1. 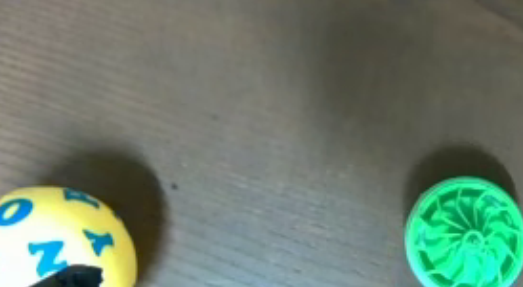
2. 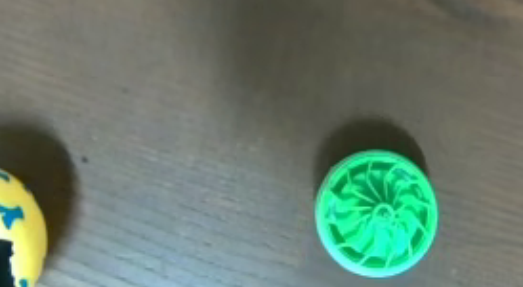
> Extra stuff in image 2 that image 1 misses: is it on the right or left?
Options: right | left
right
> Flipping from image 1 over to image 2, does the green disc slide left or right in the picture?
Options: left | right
left
